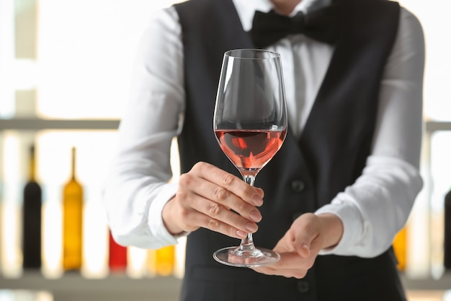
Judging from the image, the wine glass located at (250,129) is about 24.6 cm long.
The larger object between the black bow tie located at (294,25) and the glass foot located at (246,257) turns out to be the black bow tie.
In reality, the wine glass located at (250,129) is 8.1 cm wide.
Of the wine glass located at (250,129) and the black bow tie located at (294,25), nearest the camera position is the wine glass.
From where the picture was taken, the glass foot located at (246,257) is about 112.4 cm away.
